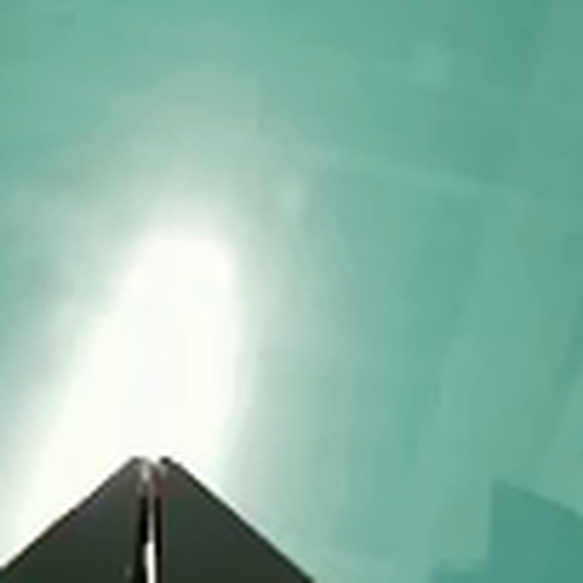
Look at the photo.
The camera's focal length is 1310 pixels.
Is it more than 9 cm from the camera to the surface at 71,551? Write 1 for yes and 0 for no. 1
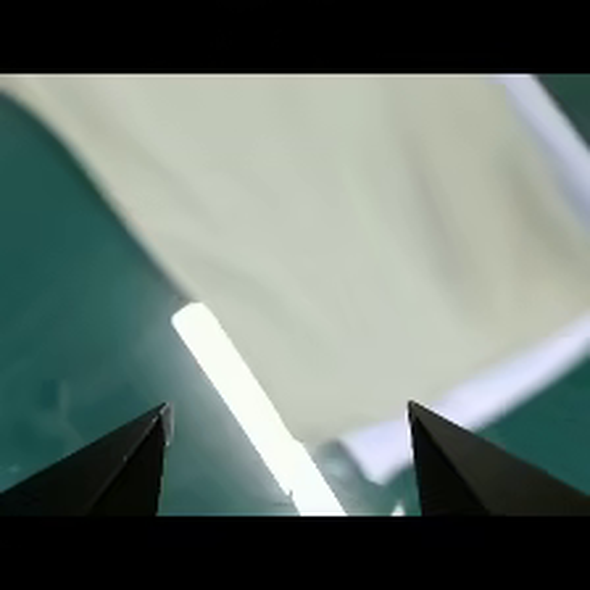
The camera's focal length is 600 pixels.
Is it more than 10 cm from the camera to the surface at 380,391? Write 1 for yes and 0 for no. 1
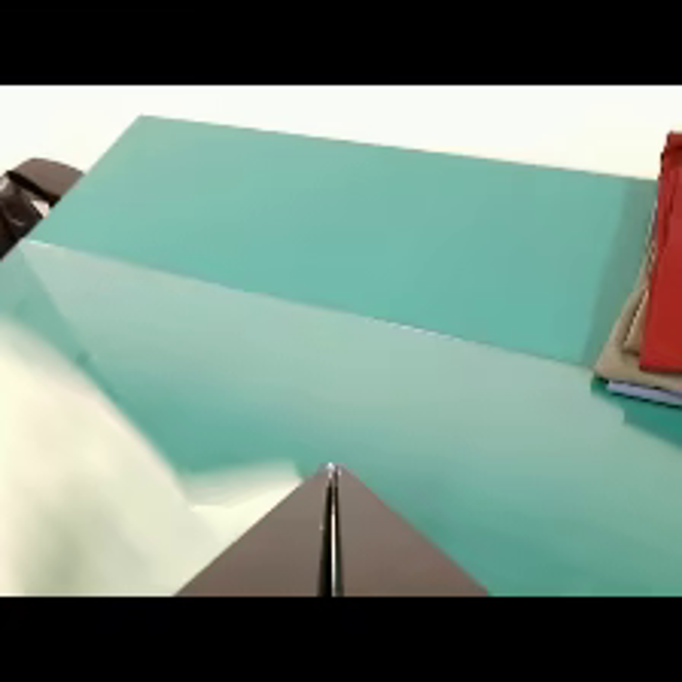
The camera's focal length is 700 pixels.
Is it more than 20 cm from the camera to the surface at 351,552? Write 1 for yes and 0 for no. 0
